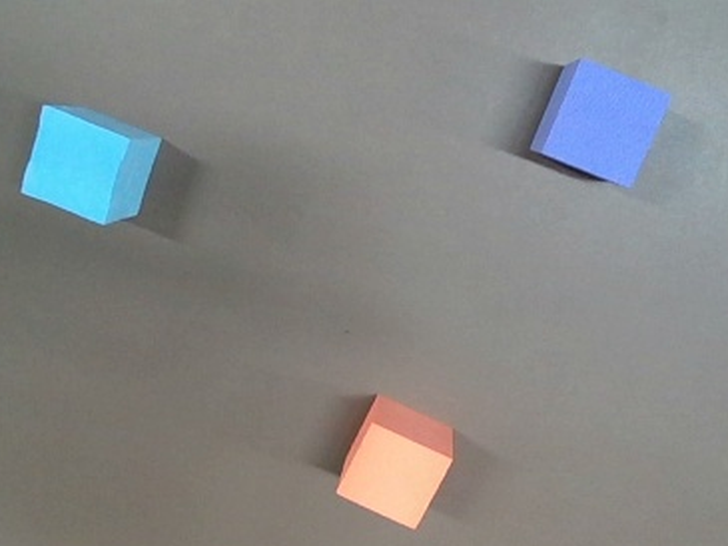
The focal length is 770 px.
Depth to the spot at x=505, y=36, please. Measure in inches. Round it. around 20 in
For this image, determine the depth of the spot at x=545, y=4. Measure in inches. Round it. around 20 in
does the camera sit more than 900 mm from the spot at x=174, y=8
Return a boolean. false
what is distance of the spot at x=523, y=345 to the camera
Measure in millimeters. around 559 mm
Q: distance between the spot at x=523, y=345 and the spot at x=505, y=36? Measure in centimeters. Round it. around 21 cm
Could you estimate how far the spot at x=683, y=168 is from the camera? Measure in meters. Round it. around 0.52 m
